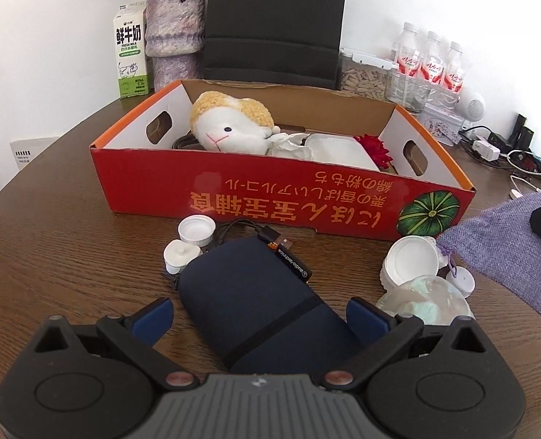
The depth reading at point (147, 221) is 0.23 meters.
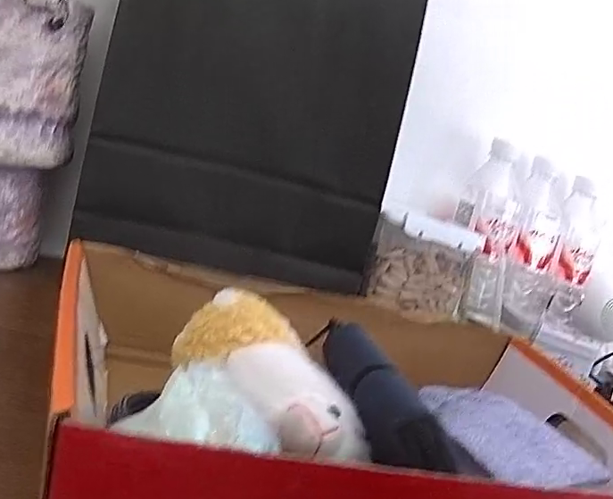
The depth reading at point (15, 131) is 0.49 meters.
